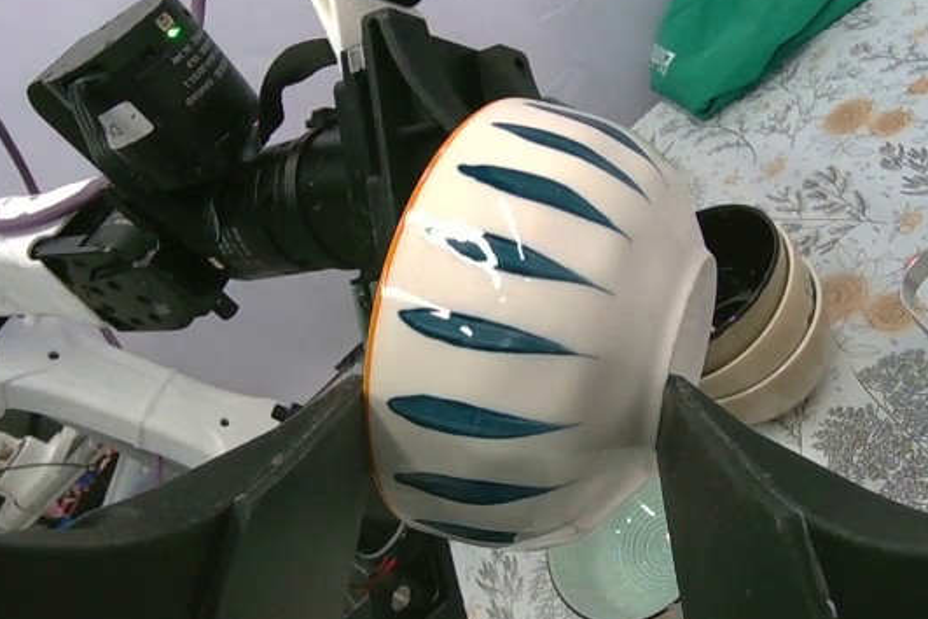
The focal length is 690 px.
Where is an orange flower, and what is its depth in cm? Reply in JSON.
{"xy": [846, 116], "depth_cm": 54.4}
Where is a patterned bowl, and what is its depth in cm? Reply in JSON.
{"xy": [547, 285], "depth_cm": 12.7}
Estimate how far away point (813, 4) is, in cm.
61.0
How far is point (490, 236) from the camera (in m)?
0.13
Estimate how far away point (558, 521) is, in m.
0.14
